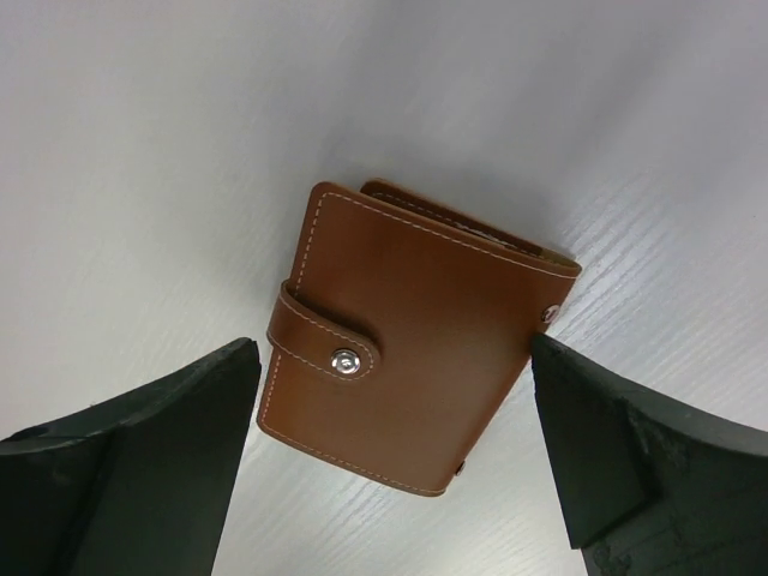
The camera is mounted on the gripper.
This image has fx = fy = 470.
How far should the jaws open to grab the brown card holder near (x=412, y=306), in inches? Looks like 3.1 inches.
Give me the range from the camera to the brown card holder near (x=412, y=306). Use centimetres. Looks like 14.2 centimetres.
